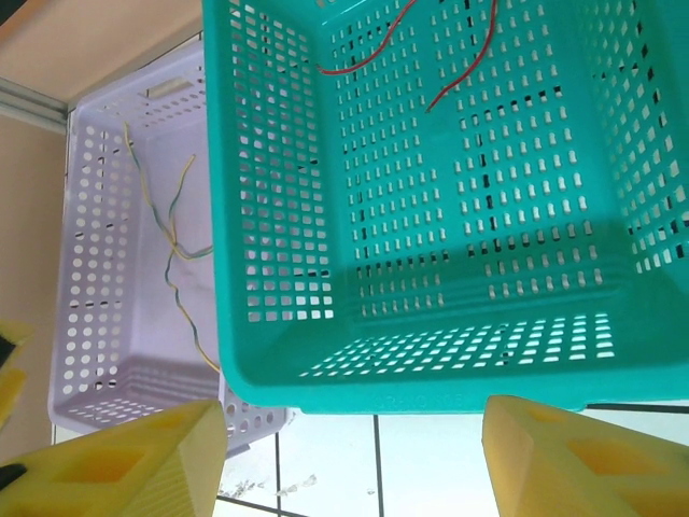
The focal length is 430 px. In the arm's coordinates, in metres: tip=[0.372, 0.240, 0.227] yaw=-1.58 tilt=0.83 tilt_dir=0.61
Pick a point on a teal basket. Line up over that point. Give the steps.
Teal basket: pixel (431, 312)
Going straight down, the gripper lands at: (488, 379)
Error right in the image ≈ -0.064 m
Error up in the image ≈ 0.036 m
Image right, in the arm's axes = (cos(yaw), sin(yaw)) = (cos(-1.58), sin(-1.58)) = (-0.009, -1.000)
Image up, in the arm's axes = (-sin(yaw), cos(yaw)) = (1.000, -0.009)
Move = error right · image right + error up · image up = -0.064 · (-0.009, -1.000) + 0.036 · (1.000, -0.009) = (0.037, 0.064) m
Target = tip + move = (0.372, 0.240) + (0.037, 0.064) = (0.409, 0.304) m
Distance to move = √(0.037² + 0.064²) = 0.074 m
Lined up already (within 0.02 m)? 0.074 ≥ 0.02, so no
